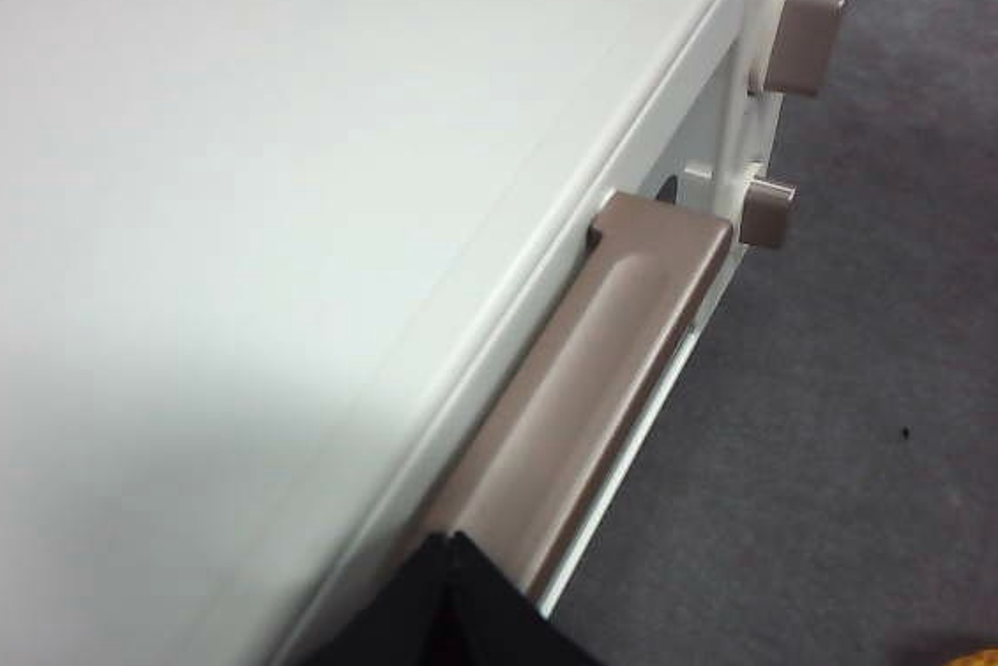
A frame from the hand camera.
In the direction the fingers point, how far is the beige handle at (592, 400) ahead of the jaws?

Around 2.5 centimeters.

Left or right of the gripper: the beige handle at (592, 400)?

Right.

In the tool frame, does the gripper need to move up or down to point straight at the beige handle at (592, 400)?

Up.

